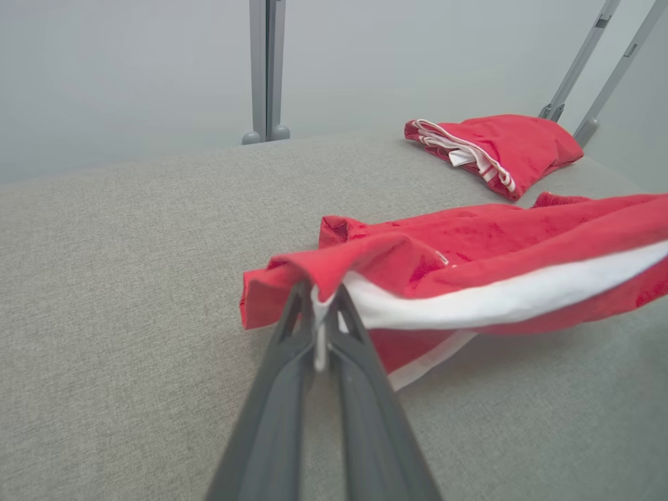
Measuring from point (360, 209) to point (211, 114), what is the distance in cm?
46.6

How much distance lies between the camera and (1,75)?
1.545 feet

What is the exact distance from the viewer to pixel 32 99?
1.661 feet

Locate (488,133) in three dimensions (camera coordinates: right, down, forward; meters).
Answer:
(0.204, -0.156, 0.462)

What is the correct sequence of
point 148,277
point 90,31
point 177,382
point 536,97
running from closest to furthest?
point 177,382
point 148,277
point 90,31
point 536,97

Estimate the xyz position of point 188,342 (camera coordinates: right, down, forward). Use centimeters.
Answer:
(-9.6, 6.0, 21.9)

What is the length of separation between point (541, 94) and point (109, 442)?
1374mm

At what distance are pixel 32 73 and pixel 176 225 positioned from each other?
43.7cm

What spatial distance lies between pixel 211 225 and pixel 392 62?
0.692m

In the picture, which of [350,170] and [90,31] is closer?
[350,170]

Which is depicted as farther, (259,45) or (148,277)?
(259,45)

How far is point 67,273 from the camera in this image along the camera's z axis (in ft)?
0.814

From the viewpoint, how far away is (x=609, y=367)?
26.6 centimetres

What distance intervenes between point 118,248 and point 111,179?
12.7cm

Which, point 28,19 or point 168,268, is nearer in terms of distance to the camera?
point 168,268

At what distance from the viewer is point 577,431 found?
8.89 inches

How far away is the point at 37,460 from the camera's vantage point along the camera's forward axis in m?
0.162

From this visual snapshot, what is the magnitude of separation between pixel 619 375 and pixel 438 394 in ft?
0.531

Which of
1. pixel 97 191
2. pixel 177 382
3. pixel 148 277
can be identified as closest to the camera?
pixel 177 382

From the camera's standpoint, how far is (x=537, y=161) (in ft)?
1.383

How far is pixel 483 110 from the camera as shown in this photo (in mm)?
1048

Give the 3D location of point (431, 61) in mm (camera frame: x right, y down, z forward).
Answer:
(237, -463, 853)

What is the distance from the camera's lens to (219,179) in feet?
1.198
